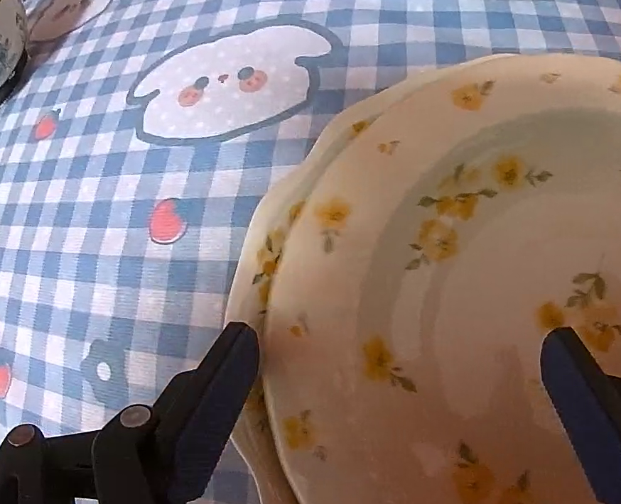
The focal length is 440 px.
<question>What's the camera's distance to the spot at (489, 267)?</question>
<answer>Roughly 140 millimetres</answer>
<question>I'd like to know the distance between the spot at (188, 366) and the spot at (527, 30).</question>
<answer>Roughly 237 millimetres</answer>
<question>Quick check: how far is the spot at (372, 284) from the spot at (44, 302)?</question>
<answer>Roughly 183 millimetres</answer>
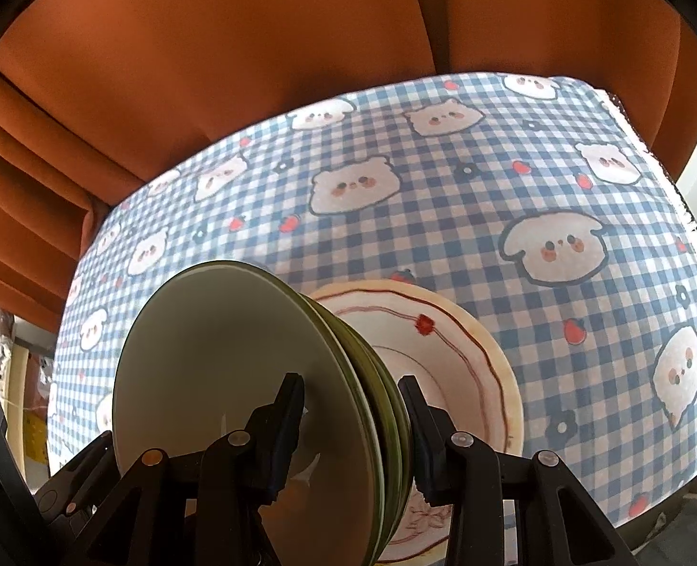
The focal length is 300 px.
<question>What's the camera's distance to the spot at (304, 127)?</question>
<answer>Roughly 408 millimetres</answer>
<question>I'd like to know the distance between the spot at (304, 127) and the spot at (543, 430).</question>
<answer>Roughly 477 millimetres</answer>
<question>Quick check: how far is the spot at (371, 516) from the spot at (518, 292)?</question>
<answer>Roughly 214 millimetres</answer>
